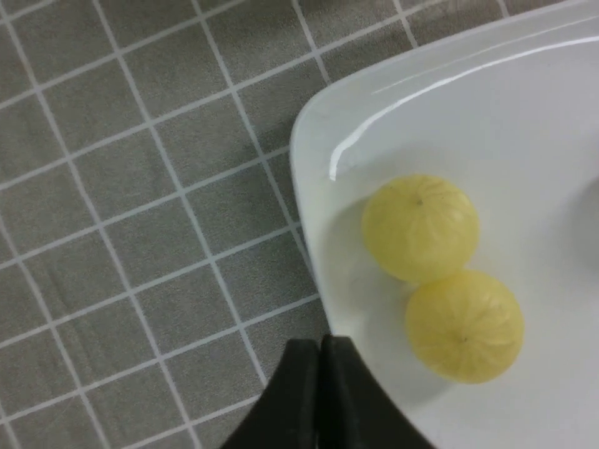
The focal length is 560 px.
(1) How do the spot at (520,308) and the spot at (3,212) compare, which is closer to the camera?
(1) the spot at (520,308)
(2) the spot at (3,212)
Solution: 1
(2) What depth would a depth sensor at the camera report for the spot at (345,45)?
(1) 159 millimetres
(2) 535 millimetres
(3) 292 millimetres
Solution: 3
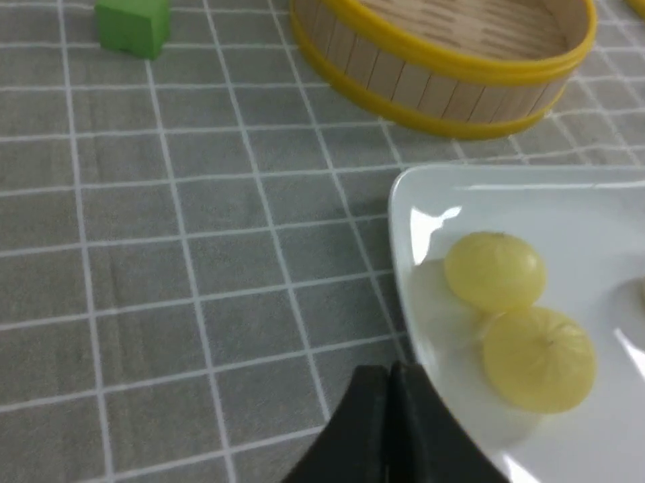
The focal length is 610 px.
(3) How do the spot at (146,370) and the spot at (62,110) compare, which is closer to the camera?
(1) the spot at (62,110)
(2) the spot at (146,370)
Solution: 2
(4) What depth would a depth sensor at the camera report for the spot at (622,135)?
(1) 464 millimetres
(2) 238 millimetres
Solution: 1
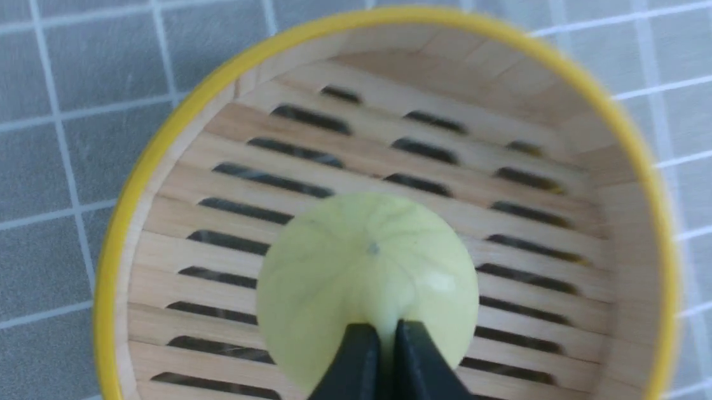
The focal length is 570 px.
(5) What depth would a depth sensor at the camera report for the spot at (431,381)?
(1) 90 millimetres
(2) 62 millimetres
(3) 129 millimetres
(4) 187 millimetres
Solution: 1
